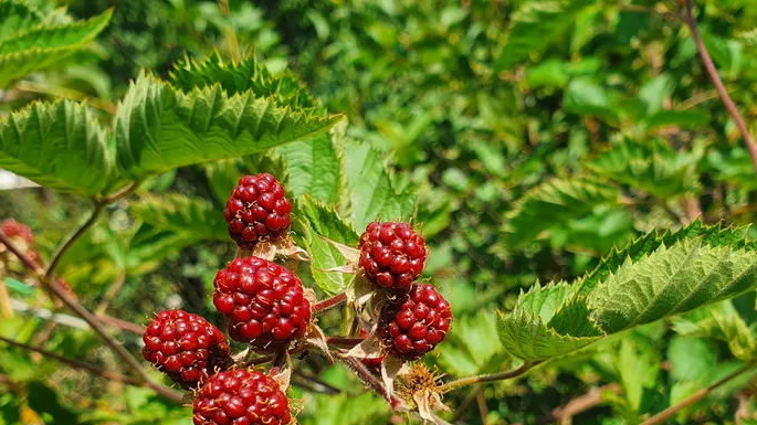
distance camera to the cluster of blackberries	136 millimetres
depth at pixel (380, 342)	145 millimetres
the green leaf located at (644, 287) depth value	137 millimetres
